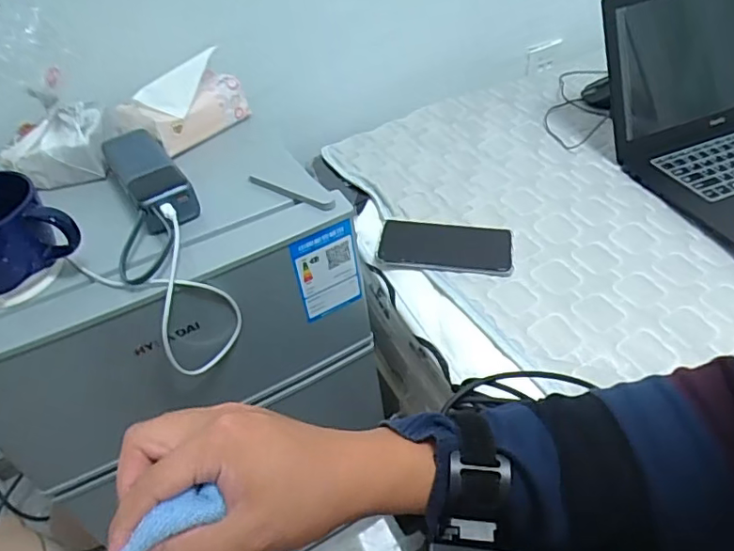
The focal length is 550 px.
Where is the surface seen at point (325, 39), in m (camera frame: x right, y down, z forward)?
(-0.078, -0.444, 1.036)

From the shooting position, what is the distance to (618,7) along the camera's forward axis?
745 millimetres

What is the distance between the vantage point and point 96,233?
660 mm

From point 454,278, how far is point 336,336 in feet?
0.65

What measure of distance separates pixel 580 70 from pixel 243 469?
38.52 inches

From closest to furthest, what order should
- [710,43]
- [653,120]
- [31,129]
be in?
[31,129], [710,43], [653,120]

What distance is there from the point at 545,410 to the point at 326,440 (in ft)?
0.46

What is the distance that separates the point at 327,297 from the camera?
0.58 m

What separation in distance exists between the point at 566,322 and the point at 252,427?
41.1 cm

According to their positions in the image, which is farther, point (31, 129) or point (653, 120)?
point (653, 120)

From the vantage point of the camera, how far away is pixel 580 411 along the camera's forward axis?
1.125 feet

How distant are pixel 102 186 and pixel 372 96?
745mm

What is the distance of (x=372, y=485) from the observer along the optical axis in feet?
1.02

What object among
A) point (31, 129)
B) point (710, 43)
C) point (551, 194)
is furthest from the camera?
point (710, 43)

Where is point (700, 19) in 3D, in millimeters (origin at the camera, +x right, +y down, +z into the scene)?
(511, -393, 842)

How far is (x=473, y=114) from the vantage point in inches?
36.78

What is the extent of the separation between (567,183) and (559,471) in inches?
21.43

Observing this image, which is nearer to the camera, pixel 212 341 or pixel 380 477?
pixel 380 477

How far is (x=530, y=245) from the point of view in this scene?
69.5 cm

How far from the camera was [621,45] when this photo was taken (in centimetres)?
80.4

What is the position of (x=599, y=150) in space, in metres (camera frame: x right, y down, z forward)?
(0.348, -0.187, 0.825)

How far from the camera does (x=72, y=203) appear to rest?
25.07 inches

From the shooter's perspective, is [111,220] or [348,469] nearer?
[348,469]
